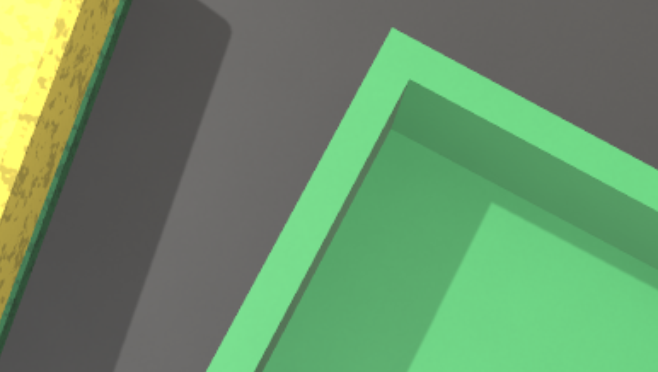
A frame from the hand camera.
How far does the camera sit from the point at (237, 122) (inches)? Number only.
7.0
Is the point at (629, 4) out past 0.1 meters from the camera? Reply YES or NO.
YES
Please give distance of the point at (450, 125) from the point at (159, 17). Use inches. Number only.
2.2
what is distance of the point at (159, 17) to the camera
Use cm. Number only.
18.0
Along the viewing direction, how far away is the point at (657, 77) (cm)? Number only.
18.2
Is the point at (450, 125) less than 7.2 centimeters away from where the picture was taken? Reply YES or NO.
NO
